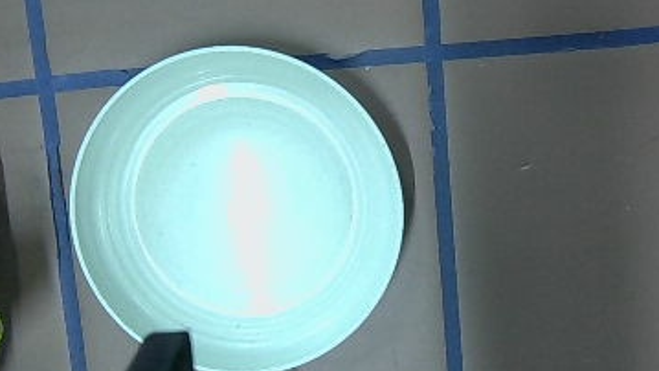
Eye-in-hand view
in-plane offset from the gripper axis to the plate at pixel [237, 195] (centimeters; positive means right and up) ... (-11.2, -7.0)
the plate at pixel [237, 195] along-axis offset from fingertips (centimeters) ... 35.4
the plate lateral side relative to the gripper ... left
